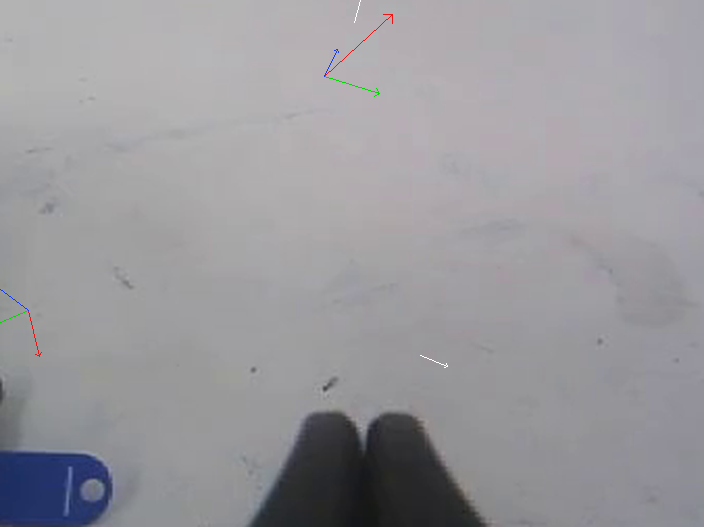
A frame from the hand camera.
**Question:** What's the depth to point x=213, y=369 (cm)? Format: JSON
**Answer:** {"estimate_cm": 37.4}

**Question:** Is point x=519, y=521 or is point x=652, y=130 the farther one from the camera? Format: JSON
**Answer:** {"estimate": "point x=652, y=130"}

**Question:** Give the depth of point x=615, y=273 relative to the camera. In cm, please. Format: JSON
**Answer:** {"estimate_cm": 40.2}

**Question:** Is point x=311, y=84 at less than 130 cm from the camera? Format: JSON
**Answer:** {"estimate": true}

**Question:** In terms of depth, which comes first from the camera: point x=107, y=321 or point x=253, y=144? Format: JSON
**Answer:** {"estimate": "point x=107, y=321"}

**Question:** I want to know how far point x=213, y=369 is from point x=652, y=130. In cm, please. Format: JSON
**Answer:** {"estimate_cm": 24.2}

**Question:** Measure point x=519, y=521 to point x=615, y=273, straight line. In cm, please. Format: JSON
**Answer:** {"estimate_cm": 12.6}

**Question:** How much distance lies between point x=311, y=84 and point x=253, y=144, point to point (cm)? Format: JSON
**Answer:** {"estimate_cm": 6.2}

